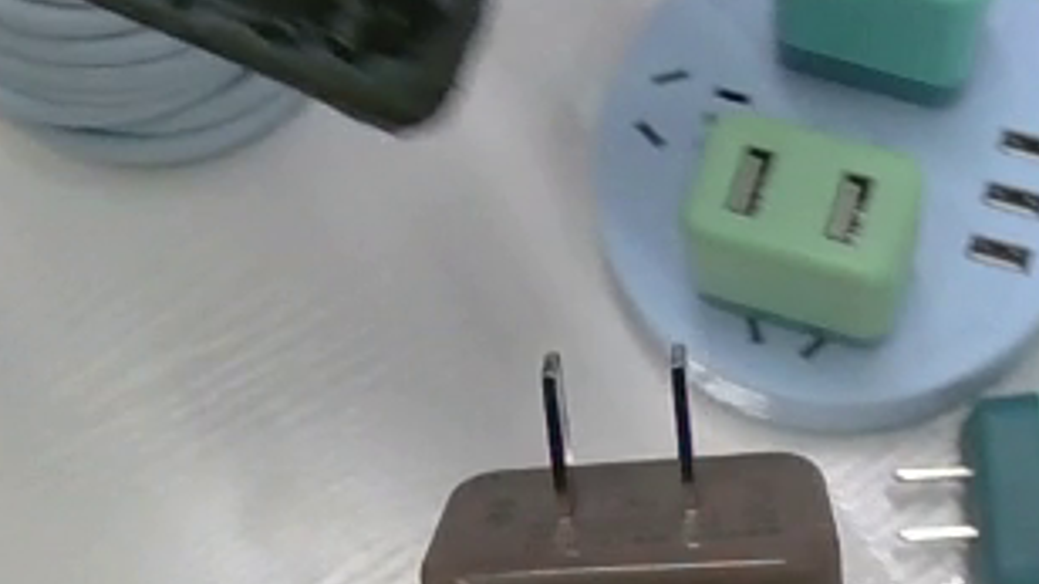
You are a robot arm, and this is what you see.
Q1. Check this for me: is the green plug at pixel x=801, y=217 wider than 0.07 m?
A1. No.

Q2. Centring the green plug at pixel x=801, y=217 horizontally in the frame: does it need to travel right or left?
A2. Left.

